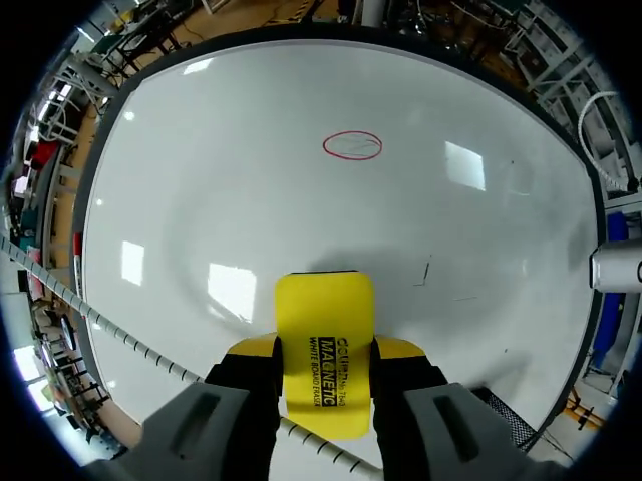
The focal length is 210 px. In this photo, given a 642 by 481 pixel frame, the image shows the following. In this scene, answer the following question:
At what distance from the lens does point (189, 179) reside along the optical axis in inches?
6.03

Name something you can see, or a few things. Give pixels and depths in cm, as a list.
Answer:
- yellow eraser (324, 307): 9.3 cm

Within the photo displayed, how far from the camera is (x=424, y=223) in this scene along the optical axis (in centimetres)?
14.4

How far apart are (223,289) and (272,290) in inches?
1.61

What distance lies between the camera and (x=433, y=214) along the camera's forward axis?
144 mm

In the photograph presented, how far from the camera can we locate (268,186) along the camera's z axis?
0.492ft

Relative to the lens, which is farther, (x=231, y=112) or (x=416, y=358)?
(x=231, y=112)

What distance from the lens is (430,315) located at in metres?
0.14

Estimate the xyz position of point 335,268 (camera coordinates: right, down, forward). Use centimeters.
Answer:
(0.6, 1.6, 14.5)

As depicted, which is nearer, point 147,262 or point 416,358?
point 416,358

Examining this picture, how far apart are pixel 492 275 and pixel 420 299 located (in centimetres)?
7.4

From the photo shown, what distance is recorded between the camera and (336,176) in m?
0.15

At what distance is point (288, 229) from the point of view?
0.15 m

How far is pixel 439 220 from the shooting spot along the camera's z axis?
0.14m

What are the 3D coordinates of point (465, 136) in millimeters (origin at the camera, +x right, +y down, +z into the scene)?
(130, -101, 146)

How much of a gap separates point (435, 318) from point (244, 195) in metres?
0.17

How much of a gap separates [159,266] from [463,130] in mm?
310
